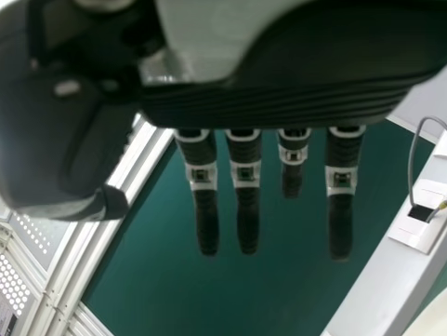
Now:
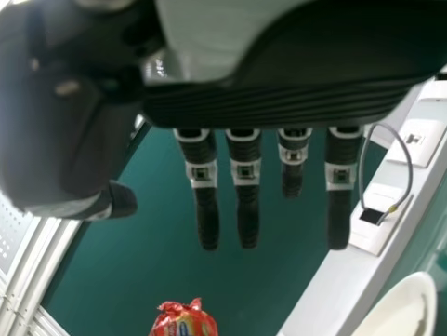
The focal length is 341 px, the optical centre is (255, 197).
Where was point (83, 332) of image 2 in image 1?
[124, 329]
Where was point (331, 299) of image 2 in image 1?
[378, 297]
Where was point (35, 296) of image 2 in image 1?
[76, 292]
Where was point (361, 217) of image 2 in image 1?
[410, 214]
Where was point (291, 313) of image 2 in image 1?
[336, 311]
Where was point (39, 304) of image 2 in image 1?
[79, 300]
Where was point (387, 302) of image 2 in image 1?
[441, 301]
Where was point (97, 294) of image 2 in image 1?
[139, 291]
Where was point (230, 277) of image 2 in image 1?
[275, 275]
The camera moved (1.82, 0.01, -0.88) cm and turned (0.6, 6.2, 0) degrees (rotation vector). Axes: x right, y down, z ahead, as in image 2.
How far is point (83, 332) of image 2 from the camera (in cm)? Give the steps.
Match in image 1: (124, 329)
Lens distortion: too large to triangulate
Depth ≈ 72.1 cm
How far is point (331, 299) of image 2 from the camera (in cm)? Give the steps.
Match in image 1: (378, 297)
Lens distortion: too large to triangulate
Depth ≈ 56.2 cm
